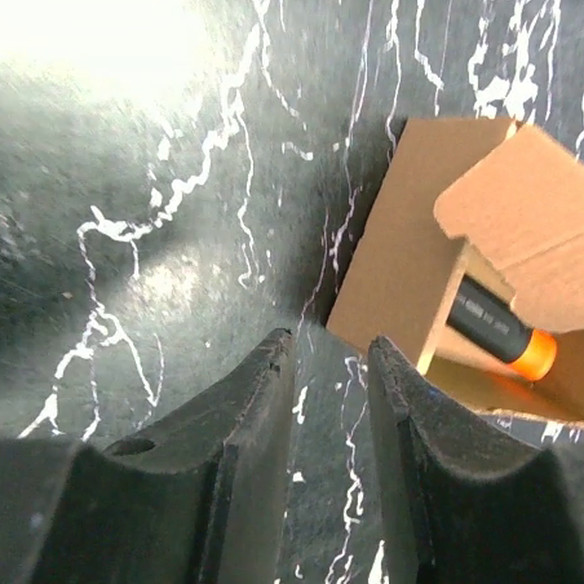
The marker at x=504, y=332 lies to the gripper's right.
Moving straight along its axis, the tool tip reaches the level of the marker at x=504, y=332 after 6.3 centimeters.
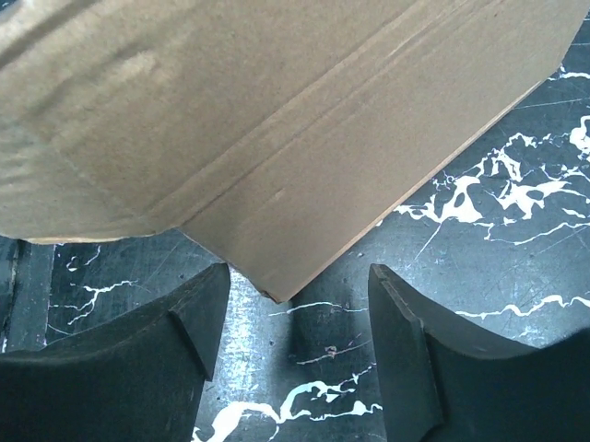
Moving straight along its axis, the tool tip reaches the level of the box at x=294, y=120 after 1.0 centimeters.
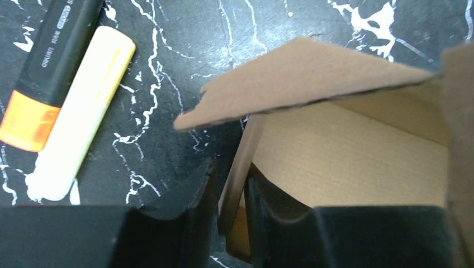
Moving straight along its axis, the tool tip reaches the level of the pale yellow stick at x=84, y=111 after 2.4 centimeters.
